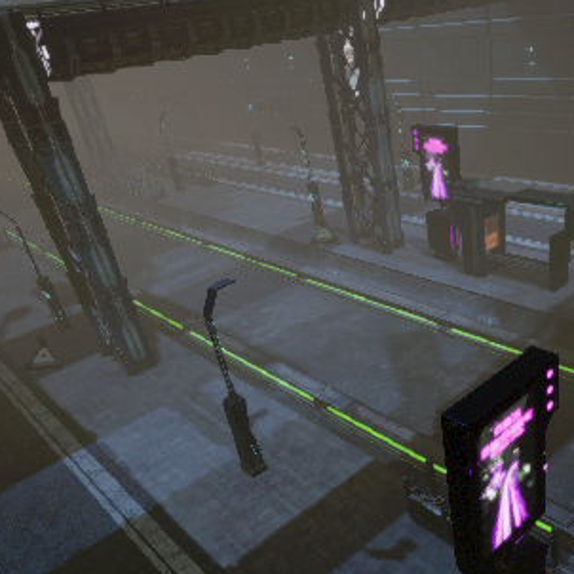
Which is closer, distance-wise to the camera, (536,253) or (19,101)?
(19,101)

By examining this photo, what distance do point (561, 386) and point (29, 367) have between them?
20.8 meters

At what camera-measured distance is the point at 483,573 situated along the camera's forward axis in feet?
29.9

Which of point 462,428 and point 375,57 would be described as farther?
point 375,57

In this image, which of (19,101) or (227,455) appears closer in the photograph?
(227,455)

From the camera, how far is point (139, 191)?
2011 inches

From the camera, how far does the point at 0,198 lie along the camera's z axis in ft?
214

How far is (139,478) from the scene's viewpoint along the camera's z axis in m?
18.5

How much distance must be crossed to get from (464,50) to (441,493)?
1238 inches

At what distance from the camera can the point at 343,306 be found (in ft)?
94.5

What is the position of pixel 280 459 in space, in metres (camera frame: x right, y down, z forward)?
(-0.13, 5.11, 17.74)

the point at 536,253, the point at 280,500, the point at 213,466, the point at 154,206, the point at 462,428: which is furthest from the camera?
the point at 154,206

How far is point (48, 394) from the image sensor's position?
80.4 feet

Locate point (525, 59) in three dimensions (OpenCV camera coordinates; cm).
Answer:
(1408, -1315, 3543)

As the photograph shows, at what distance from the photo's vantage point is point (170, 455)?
19.2 metres

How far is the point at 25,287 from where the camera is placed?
36.3 meters

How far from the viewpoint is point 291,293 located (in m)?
31.4

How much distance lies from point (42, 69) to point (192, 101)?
49359mm

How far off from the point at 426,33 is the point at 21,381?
31518mm

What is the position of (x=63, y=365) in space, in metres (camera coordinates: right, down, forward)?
(-8.73, 3.39, 26.50)

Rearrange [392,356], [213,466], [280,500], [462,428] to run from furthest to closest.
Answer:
[392,356], [213,466], [280,500], [462,428]

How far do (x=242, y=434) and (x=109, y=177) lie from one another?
44.3 metres

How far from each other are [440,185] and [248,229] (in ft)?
48.9
